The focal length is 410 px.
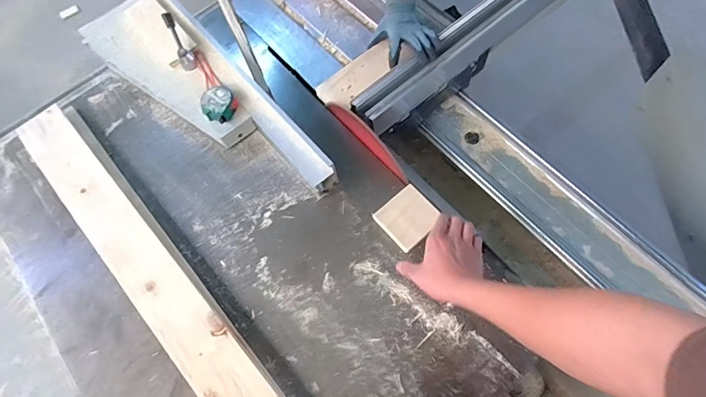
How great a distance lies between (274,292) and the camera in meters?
0.725

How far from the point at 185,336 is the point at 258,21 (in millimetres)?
700

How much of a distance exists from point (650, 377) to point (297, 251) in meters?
0.544

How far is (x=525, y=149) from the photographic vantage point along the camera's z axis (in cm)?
89.7

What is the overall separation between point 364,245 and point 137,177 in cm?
46.4

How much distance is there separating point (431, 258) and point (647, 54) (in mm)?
1399

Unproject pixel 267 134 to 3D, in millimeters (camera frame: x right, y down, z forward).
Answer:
(-162, -122, 799)

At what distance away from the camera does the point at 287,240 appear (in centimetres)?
75.9

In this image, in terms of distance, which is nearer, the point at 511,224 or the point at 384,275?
the point at 384,275

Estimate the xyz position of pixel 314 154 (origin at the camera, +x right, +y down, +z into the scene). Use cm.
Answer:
(-6.7, -7.9, 74.7)

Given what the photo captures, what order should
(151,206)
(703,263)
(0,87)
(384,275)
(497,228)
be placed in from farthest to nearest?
(0,87) > (703,263) > (497,228) > (151,206) > (384,275)

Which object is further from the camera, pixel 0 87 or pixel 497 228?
pixel 0 87

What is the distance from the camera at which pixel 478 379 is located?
2.089 ft

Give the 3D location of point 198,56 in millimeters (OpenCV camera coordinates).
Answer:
(-316, -291, 862)

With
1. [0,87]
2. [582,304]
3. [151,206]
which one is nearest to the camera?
[582,304]

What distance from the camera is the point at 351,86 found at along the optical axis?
0.846m

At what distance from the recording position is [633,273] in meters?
0.764

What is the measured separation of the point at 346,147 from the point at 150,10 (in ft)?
1.709

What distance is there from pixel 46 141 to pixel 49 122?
0.040m

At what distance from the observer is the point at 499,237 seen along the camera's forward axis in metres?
0.897

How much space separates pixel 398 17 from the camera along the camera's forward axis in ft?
2.773

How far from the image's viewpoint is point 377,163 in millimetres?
807

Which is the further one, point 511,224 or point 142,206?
point 511,224
